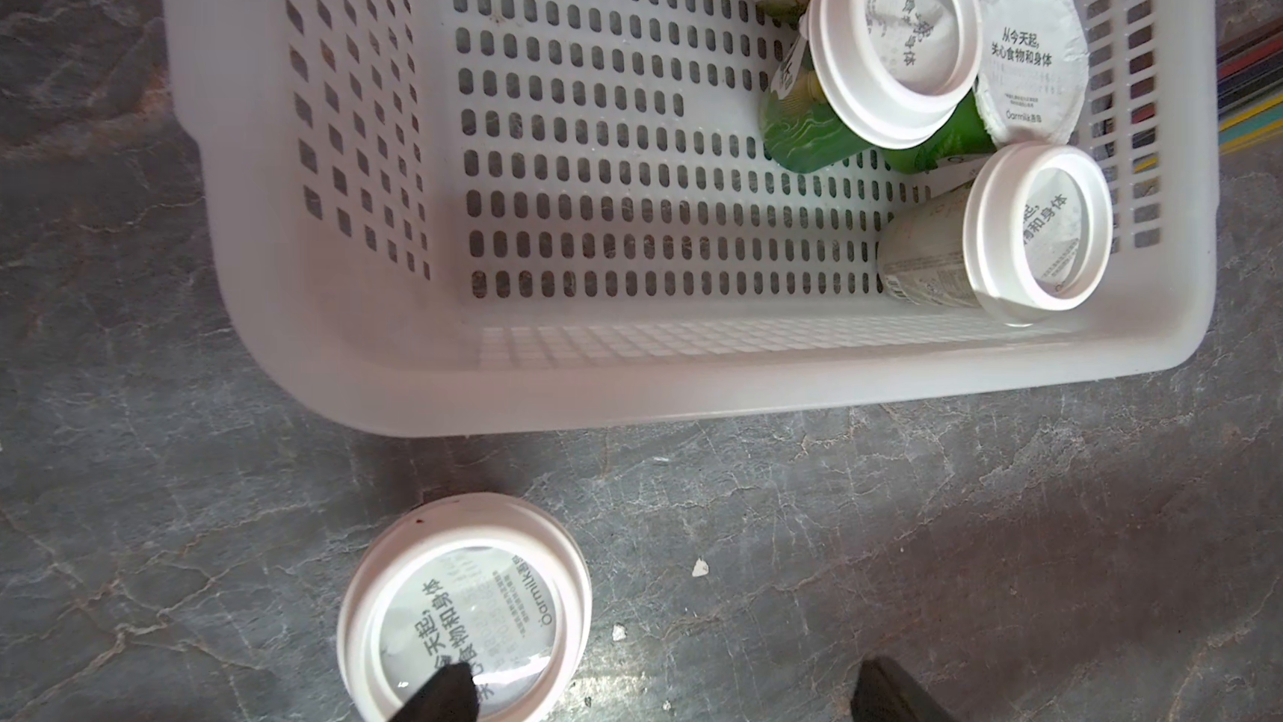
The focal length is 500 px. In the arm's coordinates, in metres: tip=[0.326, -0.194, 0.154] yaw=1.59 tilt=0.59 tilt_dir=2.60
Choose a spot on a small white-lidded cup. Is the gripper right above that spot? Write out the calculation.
Small white-lidded cup: at (470, 584)
Where the gripper would land: (592, 571)
Error right in the picture ~ -0.038 m
Error up in the picture ~ -0.001 m
Picture right, in the arm's axes = (cos(yaw), sin(yaw)) = (cos(1.59), sin(1.59)) = (-0.019, 1.000)
Picture up, in the arm's axes = (-sin(yaw), cos(yaw)) = (-1.000, -0.019)
Move = error right * picture right + error up * picture up = -0.038 * (-0.019, 1.000) + (-0.001) * (-1.000, -0.019) = (0.002, -0.038) m
Target = tip + move = (0.326, -0.194) + (0.002, -0.038) = (0.328, -0.232) m
Length of the move = sqrt(0.002**2 + (-0.038)**2) = 0.038 m
Lined up (within 0.02 m)? 0.038 >= 0.02, so no
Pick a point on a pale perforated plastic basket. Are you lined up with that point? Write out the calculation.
Pale perforated plastic basket: at (515, 232)
Where the gripper would land: (592, 571)
Error right in the picture ~ -0.022 m
Error up in the picture ~ 0.120 m
Picture right, in the arm's axes = (cos(yaw), sin(yaw)) = (cos(1.59), sin(1.59)) = (-0.019, 1.000)
Picture up, in the arm's axes = (-sin(yaw), cos(yaw)) = (-1.000, -0.019)
Move = error right * picture right + error up * picture up = -0.022 * (-0.019, 1.000) + 0.120 * (-1.000, -0.019) = (-0.120, -0.024) m
Target = tip + move = (0.326, -0.194) + (-0.120, -0.024) = (0.206, -0.218) m
Length of the move = sqrt((-0.120)**2 + (-0.024)**2) = 0.122 m
Lined up (within 0.02 m)? 0.122 >= 0.02, so no
